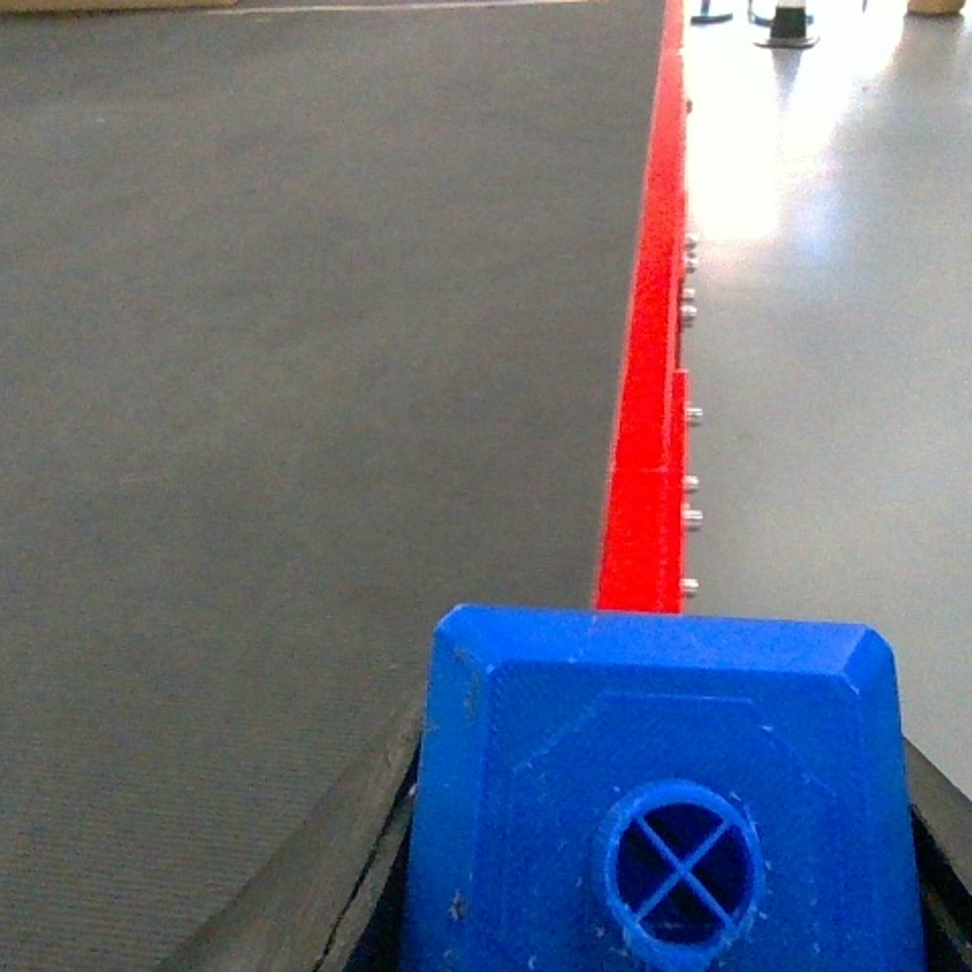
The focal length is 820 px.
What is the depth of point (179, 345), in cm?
55.5
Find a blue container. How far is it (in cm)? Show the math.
Pixel: (657, 790)
Edges: (418, 789), (906, 789)
Size in pixels = 906 - 418 = 488 px
Real size ≈ 4.3 cm
Depth = focal length × real size / size in pixels = 820 × 4.3 / 488 = 7.2 cm
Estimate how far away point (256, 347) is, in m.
0.547
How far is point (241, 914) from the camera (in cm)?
6.1
